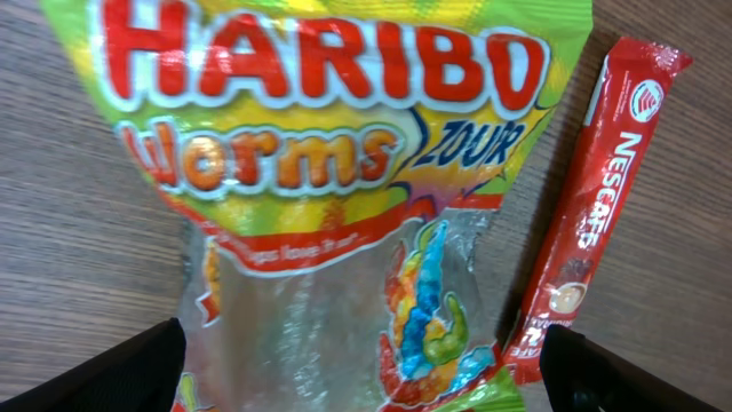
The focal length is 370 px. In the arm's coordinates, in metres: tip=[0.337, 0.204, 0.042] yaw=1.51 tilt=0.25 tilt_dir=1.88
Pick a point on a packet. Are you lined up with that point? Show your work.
Packet: at (328, 124)
Where the gripper would land: (353, 316)
Offset right in the image ~ -0.007 m
Offset up in the image ~ 0.054 m
Image right, in the arm's axes = (cos(yaw), sin(yaw)) = (cos(1.51), sin(1.51)) = (0.061, 0.998)
Image up, in the arm's axes = (-sin(yaw), cos(yaw)) = (-0.998, 0.061)
Move = offset right * image right + offset up * image up = -0.007 * (0.061, 0.998) + 0.054 * (-0.998, 0.061) = (-0.054, -0.004) m
Goal = tip + move = (0.337, 0.204) + (-0.054, -0.004) = (0.283, 0.200) m
Distance to move = sqrt((-0.054)**2 + (-0.004)**2) = 0.054 m
Lined up (within 0.02 m)? 0.054 >= 0.02, so no
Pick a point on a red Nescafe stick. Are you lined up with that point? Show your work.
Red Nescafe stick: at (642, 68)
Where the gripper would land: (353, 316)
Offset right in the image ~ 0.114 m
Offset up in the image ~ 0.067 m
Image right, in the arm's axes = (cos(yaw), sin(yaw)) = (cos(1.51), sin(1.51)) = (0.061, 0.998)
Image up, in the arm's axes = (-sin(yaw), cos(yaw)) = (-0.998, 0.061)
Move = offset right * image right + offset up * image up = 0.114 * (0.061, 0.998) + 0.067 * (-0.998, 0.061) = (-0.060, 0.118) m
Goal = tip + move = (0.337, 0.204) + (-0.060, 0.118) = (0.277, 0.322) m
Distance to move = sqrt((-0.060)**2 + 0.118**2) = 0.132 m
Lined up (within 0.02 m)? 0.132 >= 0.02, so no
